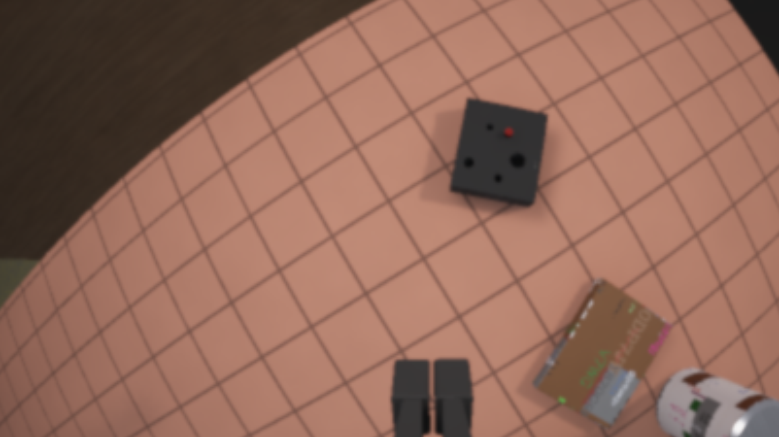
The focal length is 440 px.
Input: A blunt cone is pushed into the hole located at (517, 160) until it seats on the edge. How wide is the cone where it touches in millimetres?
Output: ~13 mm
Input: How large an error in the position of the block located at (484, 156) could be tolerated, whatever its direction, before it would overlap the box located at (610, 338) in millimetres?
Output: ~83 mm
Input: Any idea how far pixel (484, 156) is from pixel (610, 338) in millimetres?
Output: ~179 mm
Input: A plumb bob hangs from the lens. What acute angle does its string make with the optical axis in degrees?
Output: ~10 deg
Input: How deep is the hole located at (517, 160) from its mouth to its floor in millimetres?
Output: ~15 mm
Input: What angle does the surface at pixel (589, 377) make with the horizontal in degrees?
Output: ~0 deg
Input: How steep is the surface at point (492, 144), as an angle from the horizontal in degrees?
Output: ~0 deg
